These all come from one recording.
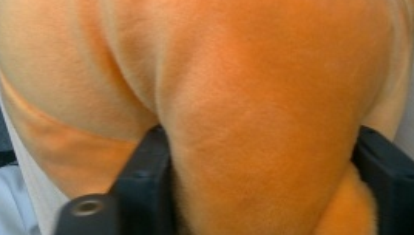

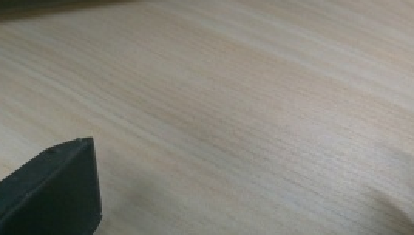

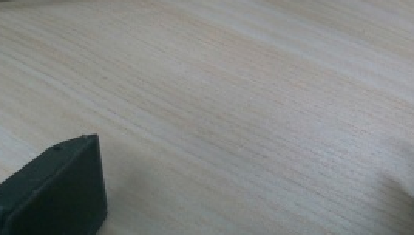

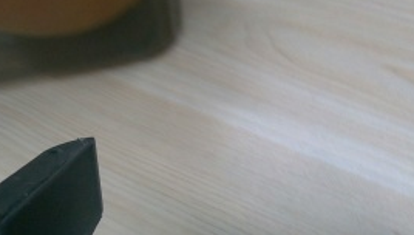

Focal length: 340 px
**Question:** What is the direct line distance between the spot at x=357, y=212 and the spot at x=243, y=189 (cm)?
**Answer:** It comes to 4.9 centimeters.

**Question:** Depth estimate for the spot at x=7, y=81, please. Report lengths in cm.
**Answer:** About 19.3 centimeters.

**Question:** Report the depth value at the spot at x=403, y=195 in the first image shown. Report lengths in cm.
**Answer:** Close to 6.5 centimeters.

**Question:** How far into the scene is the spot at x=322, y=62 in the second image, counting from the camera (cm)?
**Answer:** That's 12.8 centimeters.

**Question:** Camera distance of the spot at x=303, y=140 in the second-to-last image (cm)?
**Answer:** Estimated at 10.6 centimeters.

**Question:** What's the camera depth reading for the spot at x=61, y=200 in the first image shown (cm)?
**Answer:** Approximately 17.3 centimeters.

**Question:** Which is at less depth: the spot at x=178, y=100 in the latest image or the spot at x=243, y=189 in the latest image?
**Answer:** I'd say the spot at x=243, y=189 in the latest image.

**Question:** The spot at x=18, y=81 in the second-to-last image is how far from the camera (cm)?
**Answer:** Close to 12.4 centimeters.

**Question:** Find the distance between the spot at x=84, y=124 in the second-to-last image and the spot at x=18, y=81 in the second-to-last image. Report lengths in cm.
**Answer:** approx 3.2 centimeters

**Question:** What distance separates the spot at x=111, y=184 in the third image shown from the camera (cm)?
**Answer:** Its depth is about 10.3 centimeters.

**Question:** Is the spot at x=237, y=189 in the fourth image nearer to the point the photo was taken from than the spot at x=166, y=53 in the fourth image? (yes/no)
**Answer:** Yes.

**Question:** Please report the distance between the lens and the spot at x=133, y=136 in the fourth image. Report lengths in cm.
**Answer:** It's about 16.6 centimeters away.

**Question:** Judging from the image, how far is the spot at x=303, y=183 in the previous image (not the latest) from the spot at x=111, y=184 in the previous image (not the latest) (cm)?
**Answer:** Roughly 5.8 centimeters.

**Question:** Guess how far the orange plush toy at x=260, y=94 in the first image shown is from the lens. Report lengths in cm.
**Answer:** It's about 6.4 centimeters away.

